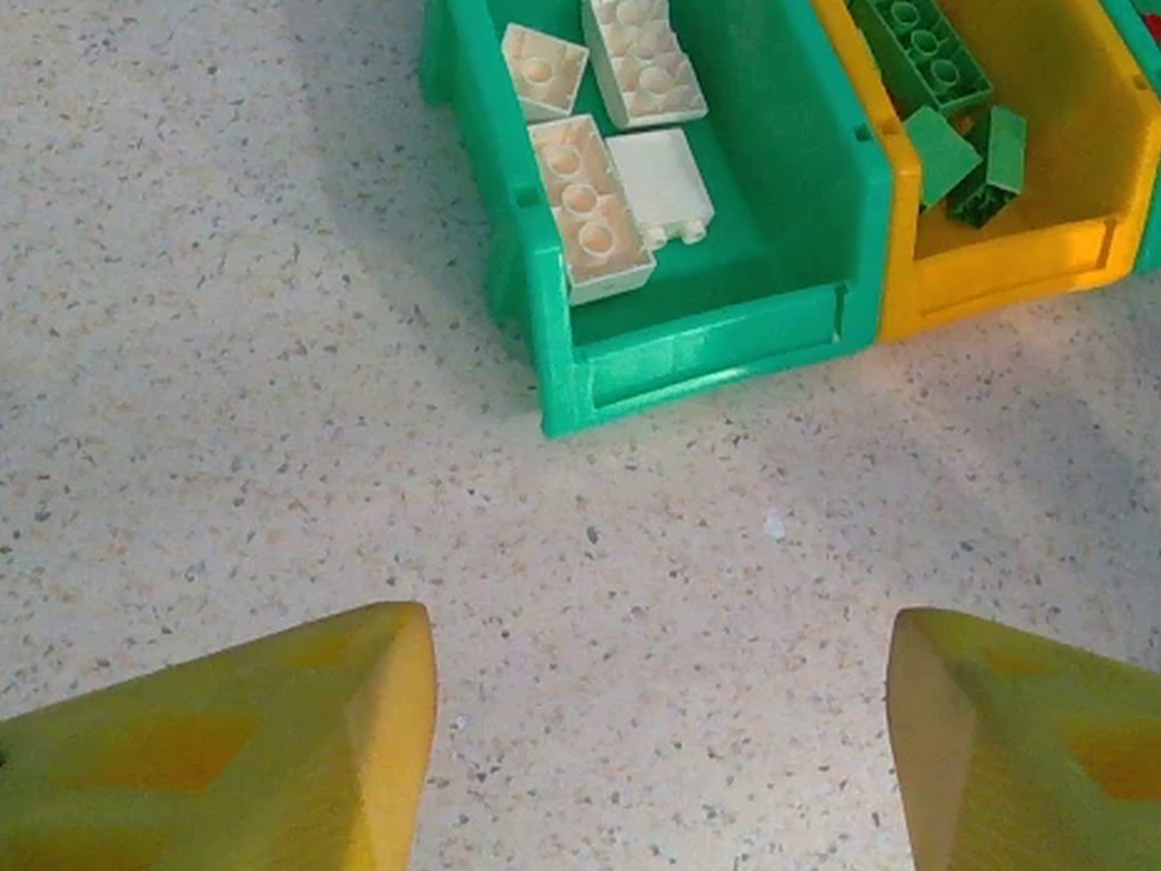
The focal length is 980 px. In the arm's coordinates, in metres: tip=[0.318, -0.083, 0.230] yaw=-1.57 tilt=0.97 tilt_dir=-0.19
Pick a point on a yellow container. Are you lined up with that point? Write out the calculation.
Yellow container: at (1009, 275)
Going straight down, the gripper lands at: (465, 747)
Offset right in the image ≈ 0.178 m
Offset up in the image ≈ 0.158 m
Image right, in the arm's axes = (cos(yaw), sin(yaw)) = (cos(-1.57), sin(-1.57)) = (0.001, -1.000)
Image up, in the arm's axes = (-sin(yaw), cos(yaw)) = (1.000, 0.001)
Move = offset right · image right + offset up · image up = 0.178 · (0.001, -1.000) + 0.158 · (1.000, 0.001) = (0.158, -0.178) m
Target = tip + move = (0.318, -0.083) + (0.158, -0.178) = (0.476, -0.261) m
Distance to move = √(0.158² + (-0.178)²) = 0.238 m
Lined up (within 0.02 m)? 0.238 ≥ 0.02, so no
